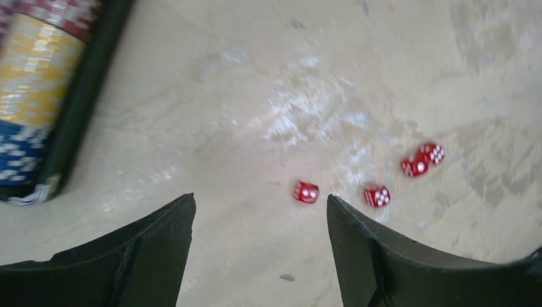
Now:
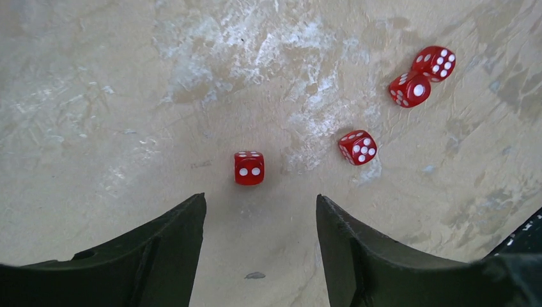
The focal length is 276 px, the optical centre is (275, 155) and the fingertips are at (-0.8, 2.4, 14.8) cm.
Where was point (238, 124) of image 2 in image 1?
[304, 163]
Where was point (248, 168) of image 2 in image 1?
[309, 191]
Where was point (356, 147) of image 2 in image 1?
[377, 194]
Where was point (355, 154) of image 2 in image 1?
[376, 198]
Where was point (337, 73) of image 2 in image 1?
[370, 145]
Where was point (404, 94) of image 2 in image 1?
[411, 168]
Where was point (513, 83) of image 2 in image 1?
[480, 179]
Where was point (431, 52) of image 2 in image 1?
[430, 145]
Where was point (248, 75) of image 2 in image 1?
[318, 134]
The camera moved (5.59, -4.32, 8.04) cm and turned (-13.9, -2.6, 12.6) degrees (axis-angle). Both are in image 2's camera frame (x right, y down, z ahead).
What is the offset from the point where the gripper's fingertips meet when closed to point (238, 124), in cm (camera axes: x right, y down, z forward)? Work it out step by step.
Same point in image 1: (304, 163)
Lens distortion: small
Corrected for the turn = (304, 163) rotated by (13.9, 2.6, -12.6) degrees = (311, 87)
Disparity in x = 311 − 238 = 73 px
Pixels from centre = 311 − 275 = 36 px
Depth = (focal length × move right − pixels from centre × move ahead) ÷ disparity = (276 × 5.59 − 36 × 8.04) ÷ 73 = (1542.84 − 289.44) ÷ 73 = 1253.4 ÷ 73 = 17.2 cm
Right of the camera = (x − centre x) × depth ÷ focal length = (238 − 275) × 17.2 ÷ 276 = -2.3 cm
Down from the camera = (y − centre y) × depth ÷ focal length = (124 − 155) × 17.2 ÷ 276 = -1.9 cm
Offset = (right, down, depth) − fingertips = (-2.3, -1.9, 17.2) − (-0.8, 2.4, 14.8) = (-1.5, -4.3, 2.4) cm
Between the fingers? no
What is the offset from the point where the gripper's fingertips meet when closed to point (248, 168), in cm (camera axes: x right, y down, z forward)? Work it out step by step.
Same point in image 1: (309, 191)
Lens distortion: small
Corrected for the turn = (309, 191) rotated by (13.9, 2.6, -12.6) degrees = (322, 114)
Disparity in x = 322 − 248 = 74 px
Pixels from centre = 322 − 275 = 47 px
Depth = (focal length × move right − pixels from centre × move ahead) ÷ disparity = (276 × 5.59 − 47 × 8.04) ÷ 74 = (1542.84 − 377.88) ÷ 74 = 1164.96 ÷ 74 = 15.7 cm
Right of the camera = (x − centre x) × depth ÷ focal length = (248 − 275) × 15.7 ÷ 276 = -1.5 cm
Down from the camera = (y − centre y) × depth ÷ focal length = (168 − 155) × 15.7 ÷ 276 = 0.7 cm
Offset = (right, down, depth) − fingertips = (-1.5, 0.7, 15.7) − (-0.8, 2.4, 14.8) = (-0.7, -1.7, 0.9) cm
Between the fingers? no
